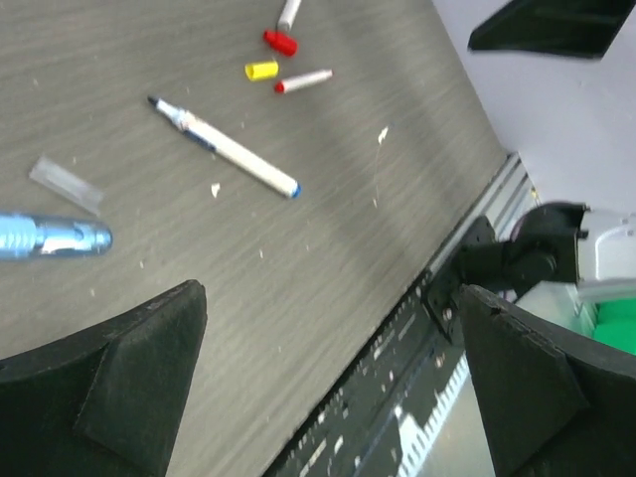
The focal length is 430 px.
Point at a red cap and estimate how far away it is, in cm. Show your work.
Pixel: (284, 45)
Edges: (263, 34), (296, 50)
Apparent size = √((296 - 263)² + (50 - 34)²) = 37 px
True size ≈ 3.3 cm
Depth = focal length · true size / apparent size = 430 · 3.3 / 37 = 38.4 cm
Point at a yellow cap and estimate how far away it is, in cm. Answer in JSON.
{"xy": [260, 72], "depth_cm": 38.3}
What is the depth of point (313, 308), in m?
0.375
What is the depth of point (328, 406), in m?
0.364
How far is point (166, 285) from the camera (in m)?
0.294
